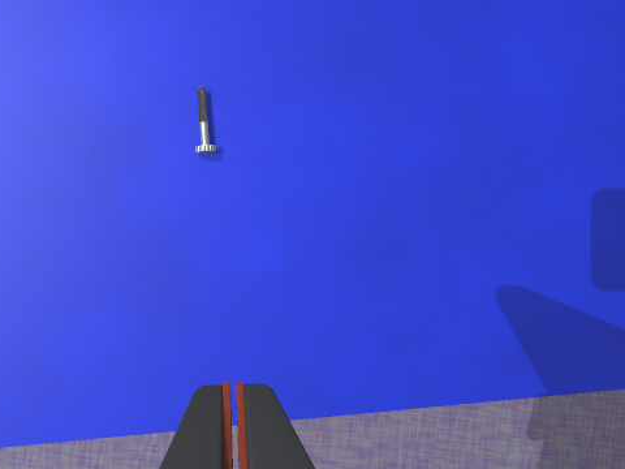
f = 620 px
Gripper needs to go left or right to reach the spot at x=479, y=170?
Right.

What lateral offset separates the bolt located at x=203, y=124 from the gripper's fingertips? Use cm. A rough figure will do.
1 cm left.

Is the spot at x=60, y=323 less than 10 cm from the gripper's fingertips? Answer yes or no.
No.

